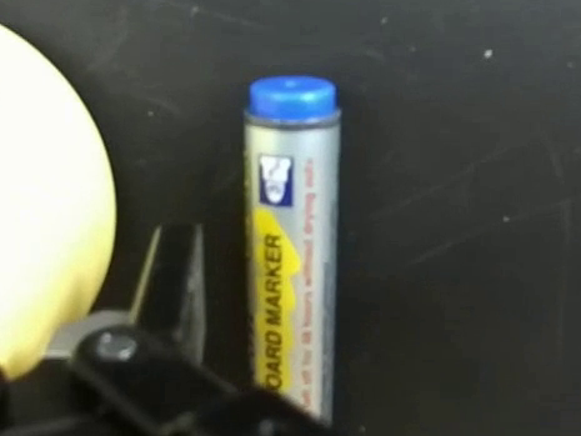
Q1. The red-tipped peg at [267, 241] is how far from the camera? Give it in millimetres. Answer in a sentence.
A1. I can't see the red-tipped peg here.

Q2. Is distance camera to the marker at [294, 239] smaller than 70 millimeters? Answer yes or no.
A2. no

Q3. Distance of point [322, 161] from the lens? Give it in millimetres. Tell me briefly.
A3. Close to 176 millimeters.

